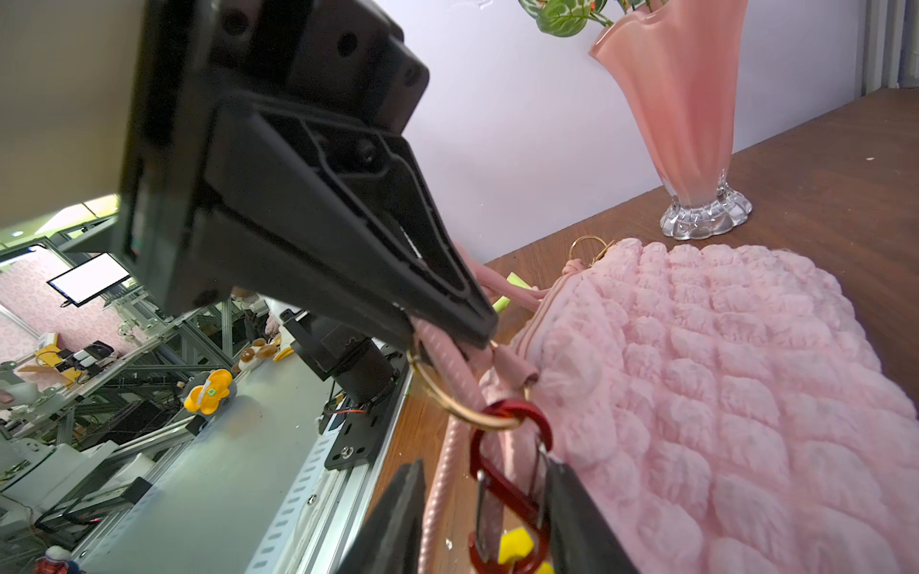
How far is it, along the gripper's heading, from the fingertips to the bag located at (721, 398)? Roughly 2.1 in ahead of the tips.
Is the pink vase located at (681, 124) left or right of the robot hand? I'm going with right.
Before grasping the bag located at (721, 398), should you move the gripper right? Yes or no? yes
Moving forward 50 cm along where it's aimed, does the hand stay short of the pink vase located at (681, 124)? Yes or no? no
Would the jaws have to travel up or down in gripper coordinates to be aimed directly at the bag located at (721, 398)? It's down in the gripper's frame.
